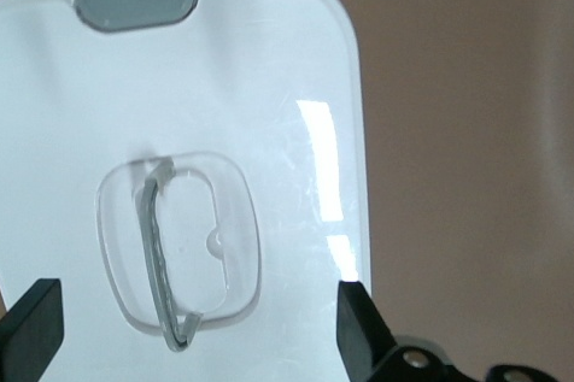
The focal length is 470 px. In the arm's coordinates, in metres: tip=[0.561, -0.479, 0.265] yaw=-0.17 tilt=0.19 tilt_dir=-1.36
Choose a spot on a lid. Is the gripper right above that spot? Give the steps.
Lid: at (170, 165)
Going straight down, the gripper lands at: (197, 179)
Gap right in the picture ≈ -0.016 m
Gap up in the picture ≈ 0.009 m
Picture right, in the arm's axes = (cos(yaw), sin(yaw)) = (cos(-0.17), sin(-0.17)) = (0.986, -0.169)
Picture up, in the arm's axes = (-sin(yaw), cos(yaw)) = (0.169, 0.986)
Move = gap right × picture right + gap up × picture up = -0.016 × (0.986, -0.169) + 0.009 × (0.169, 0.986) = (-0.014, 0.012) m
Target = tip + move = (0.561, -0.479) + (-0.014, 0.012) = (0.547, -0.467) m
Length of the move = √((-0.014)² + 0.012²) = 0.018 m
Lined up (within 0.02 m)? 0.018 < 0.02, so yes
